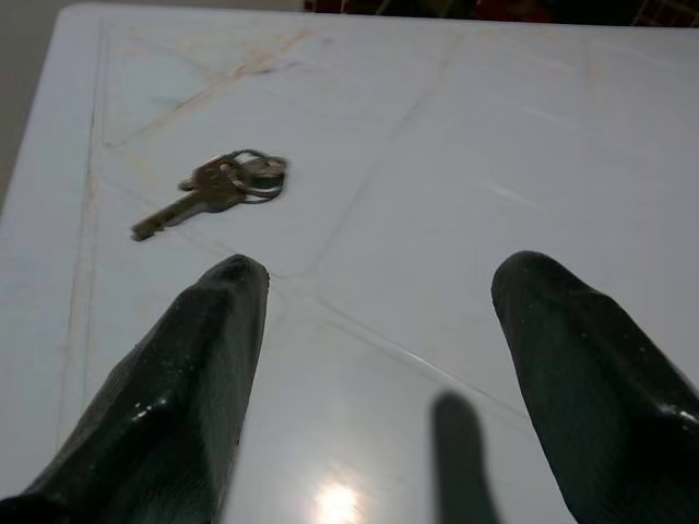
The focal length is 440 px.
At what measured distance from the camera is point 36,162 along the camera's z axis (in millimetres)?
179

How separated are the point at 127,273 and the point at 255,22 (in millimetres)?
263

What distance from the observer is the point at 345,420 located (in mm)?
121

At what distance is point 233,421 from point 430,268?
0.353 feet

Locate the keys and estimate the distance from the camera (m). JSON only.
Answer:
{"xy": [220, 188], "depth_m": 0.181}

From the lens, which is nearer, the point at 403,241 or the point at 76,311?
the point at 76,311

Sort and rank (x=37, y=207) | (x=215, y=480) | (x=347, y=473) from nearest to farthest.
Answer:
(x=215, y=480)
(x=347, y=473)
(x=37, y=207)

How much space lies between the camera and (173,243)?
0.158m

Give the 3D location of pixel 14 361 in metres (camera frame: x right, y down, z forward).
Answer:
(-0.090, 0.029, 0.118)

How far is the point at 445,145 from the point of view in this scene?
24.0cm

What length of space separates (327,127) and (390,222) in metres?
0.080

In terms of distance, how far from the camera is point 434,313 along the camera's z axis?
0.150 meters

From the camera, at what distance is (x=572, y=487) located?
7.2 centimetres

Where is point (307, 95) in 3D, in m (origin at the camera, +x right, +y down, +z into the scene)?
(-0.024, -0.094, 0.259)

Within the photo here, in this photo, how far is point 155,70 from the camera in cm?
25.4

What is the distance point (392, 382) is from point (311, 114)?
0.165 meters

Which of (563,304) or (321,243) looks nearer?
(563,304)

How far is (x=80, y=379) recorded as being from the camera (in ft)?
0.383
